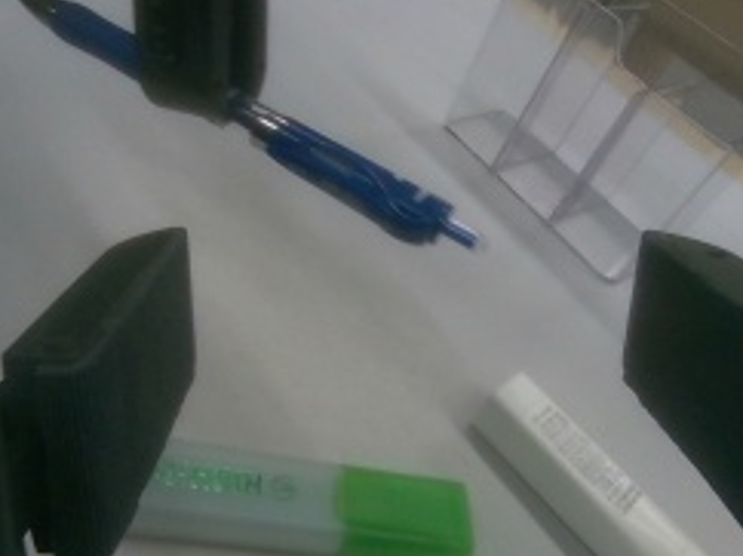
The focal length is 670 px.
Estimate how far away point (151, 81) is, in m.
0.172
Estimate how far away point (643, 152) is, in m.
0.283
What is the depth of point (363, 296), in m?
0.262
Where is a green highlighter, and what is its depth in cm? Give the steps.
Pixel: (228, 496)
Endpoints: (301, 550), (311, 462)
Span in the image = √((311 − 301)² + (550 − 462)²) = 89 px
Actual span ≈ 2.3 cm
Distance = focal length × actual span / span in the image = 670 × 2.3 / 89 = 17.3 cm
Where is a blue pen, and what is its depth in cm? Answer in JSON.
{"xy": [409, 213], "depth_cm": 16.8}
